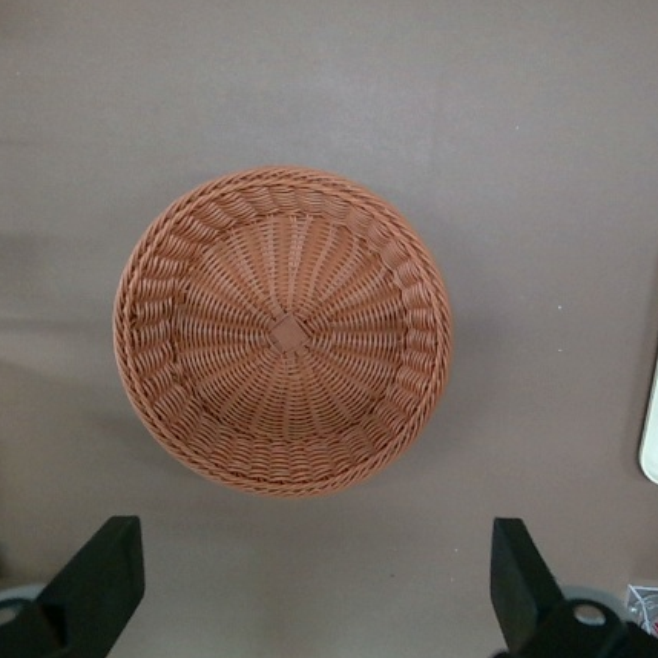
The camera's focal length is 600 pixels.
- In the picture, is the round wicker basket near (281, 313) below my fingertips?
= no
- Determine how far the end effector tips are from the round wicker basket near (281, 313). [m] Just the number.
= 0.405
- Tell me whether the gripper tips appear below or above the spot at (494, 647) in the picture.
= above
